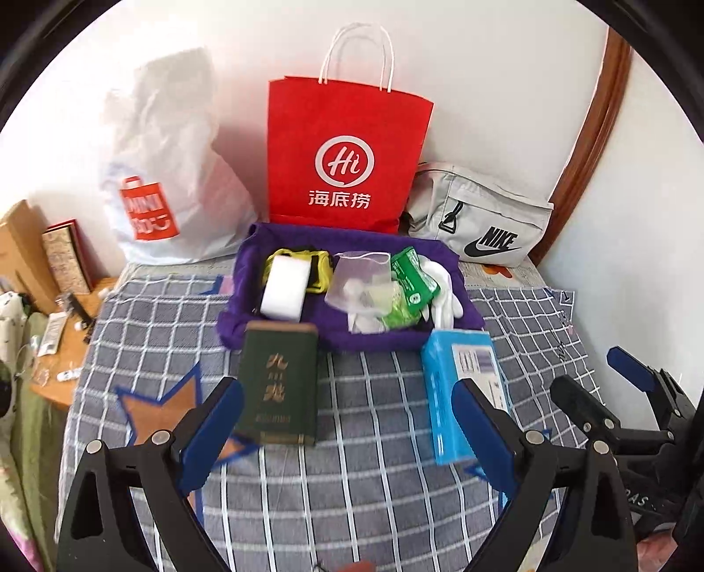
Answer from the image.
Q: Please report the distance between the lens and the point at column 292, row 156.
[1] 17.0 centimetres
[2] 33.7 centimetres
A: 2
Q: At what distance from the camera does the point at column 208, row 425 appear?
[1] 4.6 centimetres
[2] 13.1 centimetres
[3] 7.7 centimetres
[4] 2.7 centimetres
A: 3
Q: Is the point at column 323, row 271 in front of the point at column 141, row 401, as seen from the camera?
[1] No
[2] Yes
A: 1
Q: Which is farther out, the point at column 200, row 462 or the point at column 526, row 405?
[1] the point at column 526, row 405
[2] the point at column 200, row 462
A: 1
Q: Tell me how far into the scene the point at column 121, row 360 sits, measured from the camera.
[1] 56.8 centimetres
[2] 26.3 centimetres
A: 2
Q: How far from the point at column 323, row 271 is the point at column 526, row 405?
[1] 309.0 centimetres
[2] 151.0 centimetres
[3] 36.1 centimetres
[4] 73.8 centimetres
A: 3
